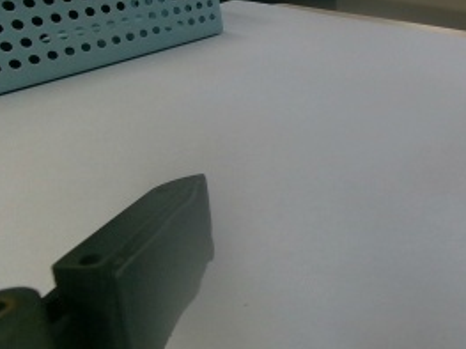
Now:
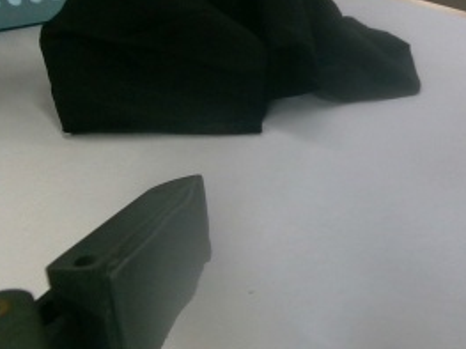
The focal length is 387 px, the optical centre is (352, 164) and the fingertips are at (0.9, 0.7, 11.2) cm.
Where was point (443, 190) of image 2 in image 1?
[438, 195]
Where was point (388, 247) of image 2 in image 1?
[384, 252]
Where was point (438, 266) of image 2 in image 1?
[433, 269]
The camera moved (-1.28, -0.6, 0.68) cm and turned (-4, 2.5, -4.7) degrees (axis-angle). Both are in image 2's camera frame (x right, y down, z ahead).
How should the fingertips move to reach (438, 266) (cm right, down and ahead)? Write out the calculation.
Same point in image 1: (433, 269)
Lens distortion: small
Without the rotation = (433, 269) rotated by (4, -2.5, 4.7) degrees = (407, 245)
Shift in x = 407 − 438 = -31 px
Pixels from centre = 407 − 352 = 55 px
Depth = (focal length × move right − pixels from centre × move ahead) / shift = (387 × (-1.28) − 55 × 0.68) / (-31) = (-495.36 − 37.4) / (-31) = -532.76 / (-31) = 17.2 cm
Right of the camera = (x − centre x) × depth / focal length = (438 − 352) × 17.2 / 387 = 3.8 cm
Down from the camera = (y − centre y) × depth / focal length = (266 − 164) × 17.2 / 387 = 4.5 cm
From the fingertips = (right, down, depth) − fingertips = (3.8, 4.5, 17.2) − (0.9, 0.7, 11.2) = (2.9, 3.8, 6.0) cm
Between the fingers? no
